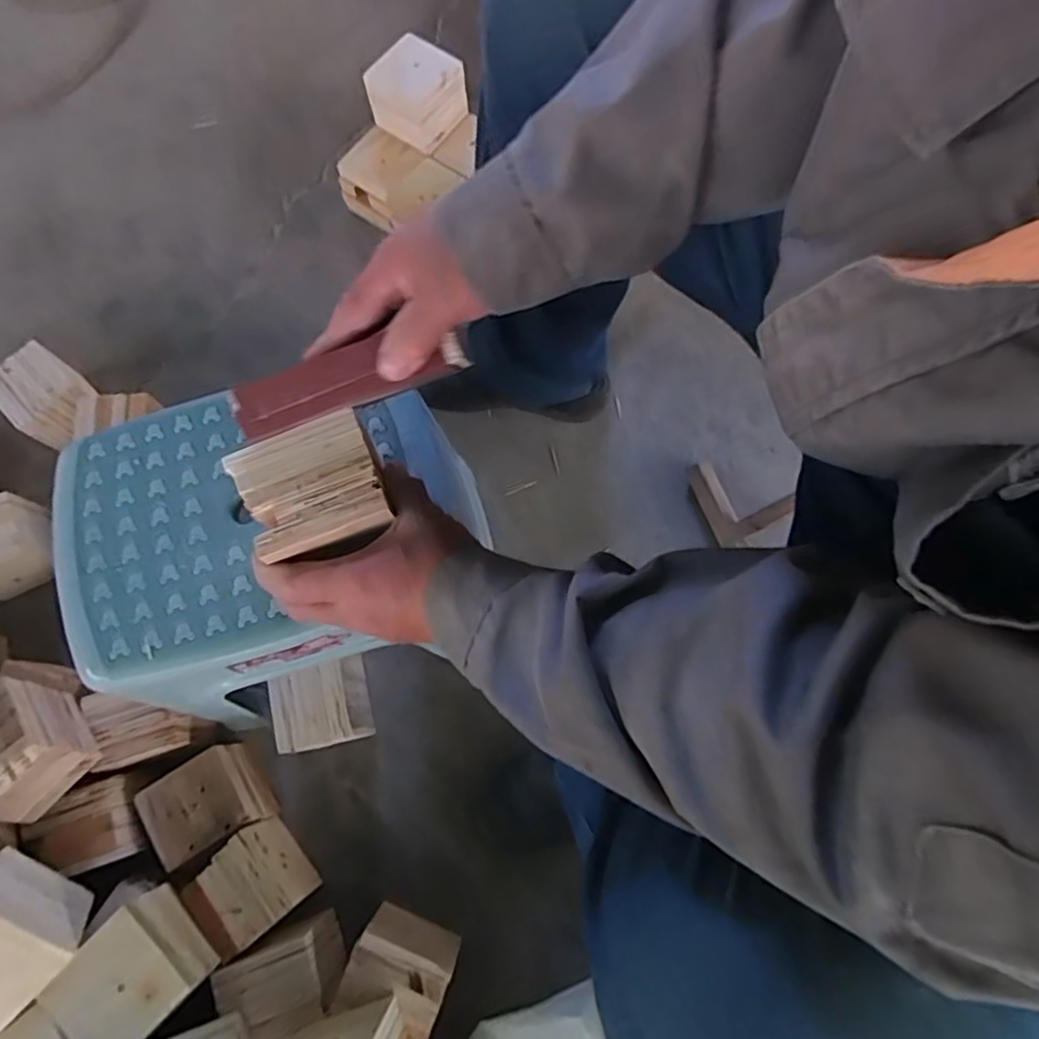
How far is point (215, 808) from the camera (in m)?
0.662
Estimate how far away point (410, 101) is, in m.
0.830
